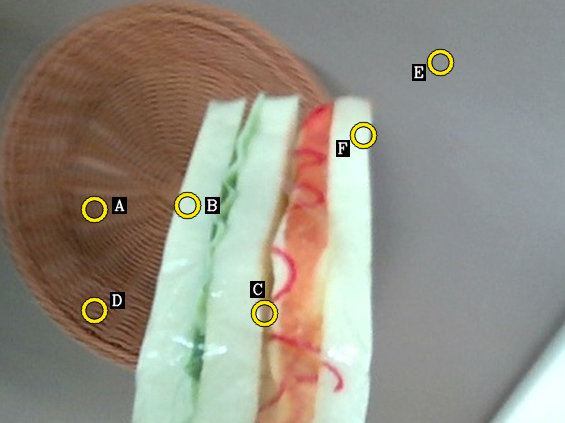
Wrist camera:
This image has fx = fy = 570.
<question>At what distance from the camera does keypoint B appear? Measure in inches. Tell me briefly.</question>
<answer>The camera depth at keypoint B is 5.5 inches.</answer>
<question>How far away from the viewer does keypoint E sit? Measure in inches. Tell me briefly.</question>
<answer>The camera depth at keypoint E is 17.5 inches.</answer>
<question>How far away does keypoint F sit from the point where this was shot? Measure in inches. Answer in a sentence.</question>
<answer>The photo places keypoint F at a depth of 5.9 inches.</answer>
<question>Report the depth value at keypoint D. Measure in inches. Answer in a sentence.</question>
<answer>Seen from the camera, keypoint D lies at a depth of 19.8 inches.</answer>
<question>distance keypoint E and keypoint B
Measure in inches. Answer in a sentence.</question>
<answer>The distance of keypoint E from keypoint B is about 14.0 inches.</answer>
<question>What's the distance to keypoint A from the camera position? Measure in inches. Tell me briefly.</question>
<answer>The camera is separated from keypoint A by 20.2 inches.</answer>
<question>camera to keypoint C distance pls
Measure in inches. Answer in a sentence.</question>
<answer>From the viewpoint of this photo, keypoint C is 4.6 inches away.</answer>
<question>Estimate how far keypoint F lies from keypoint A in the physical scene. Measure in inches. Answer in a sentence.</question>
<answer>Going straight from keypoint A to keypoint F covers 16.1 inches.</answer>
